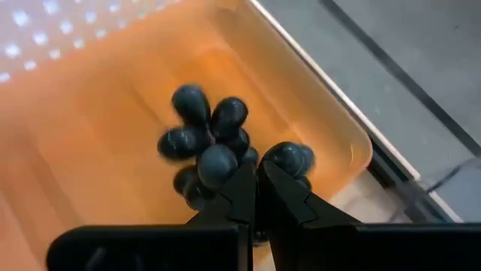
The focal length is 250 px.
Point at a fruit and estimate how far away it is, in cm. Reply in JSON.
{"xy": [229, 115], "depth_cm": 12.1}
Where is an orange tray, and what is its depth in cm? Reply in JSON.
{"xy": [87, 115], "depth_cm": 22.2}
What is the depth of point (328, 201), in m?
0.23
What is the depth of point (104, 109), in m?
0.23
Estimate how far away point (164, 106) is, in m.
0.23
